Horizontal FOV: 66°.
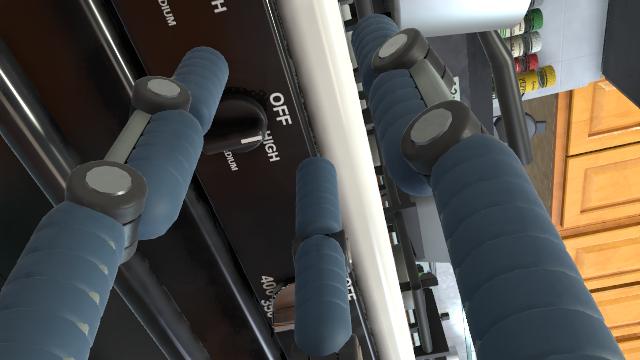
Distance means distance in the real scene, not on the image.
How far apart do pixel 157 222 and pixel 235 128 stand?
0.158 metres

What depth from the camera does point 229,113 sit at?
26.1 cm

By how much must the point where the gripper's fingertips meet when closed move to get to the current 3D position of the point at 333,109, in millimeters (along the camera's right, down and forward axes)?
(14, -16, 102)

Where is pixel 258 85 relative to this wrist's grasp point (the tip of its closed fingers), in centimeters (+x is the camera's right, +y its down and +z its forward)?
(-2.6, -2.8, 9.6)

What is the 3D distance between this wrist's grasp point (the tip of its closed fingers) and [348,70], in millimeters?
103

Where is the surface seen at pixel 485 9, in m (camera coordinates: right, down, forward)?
(0.114, -0.117, 0.338)

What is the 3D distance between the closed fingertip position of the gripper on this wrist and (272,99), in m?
0.105

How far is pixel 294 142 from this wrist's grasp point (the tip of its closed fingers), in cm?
11.8

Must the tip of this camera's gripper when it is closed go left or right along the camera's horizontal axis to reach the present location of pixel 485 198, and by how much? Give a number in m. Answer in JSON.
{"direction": "right", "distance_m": 0.031}

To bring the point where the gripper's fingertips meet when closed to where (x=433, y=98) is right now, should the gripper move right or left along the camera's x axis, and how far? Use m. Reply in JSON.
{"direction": "right", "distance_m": 0.031}

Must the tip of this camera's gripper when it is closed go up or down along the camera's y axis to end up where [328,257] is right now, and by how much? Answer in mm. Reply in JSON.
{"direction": "down", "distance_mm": 45}

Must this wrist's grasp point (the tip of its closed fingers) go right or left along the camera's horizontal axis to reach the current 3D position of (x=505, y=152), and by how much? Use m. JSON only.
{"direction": "right", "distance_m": 0.038}

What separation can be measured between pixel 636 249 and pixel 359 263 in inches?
66.33

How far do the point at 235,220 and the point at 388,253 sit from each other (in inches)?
4.25

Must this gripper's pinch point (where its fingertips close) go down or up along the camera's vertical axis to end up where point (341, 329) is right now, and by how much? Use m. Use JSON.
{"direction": "down", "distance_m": 0.062}

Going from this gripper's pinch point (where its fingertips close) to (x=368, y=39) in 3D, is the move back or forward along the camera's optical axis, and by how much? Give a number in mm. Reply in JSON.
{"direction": "back", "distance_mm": 22}

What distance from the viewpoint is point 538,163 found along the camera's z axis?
1.597 metres

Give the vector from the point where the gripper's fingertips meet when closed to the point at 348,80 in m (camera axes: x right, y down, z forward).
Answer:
(0.022, -0.031, 0.097)

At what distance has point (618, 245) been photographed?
164.7 cm

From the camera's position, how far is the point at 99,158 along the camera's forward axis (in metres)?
0.280
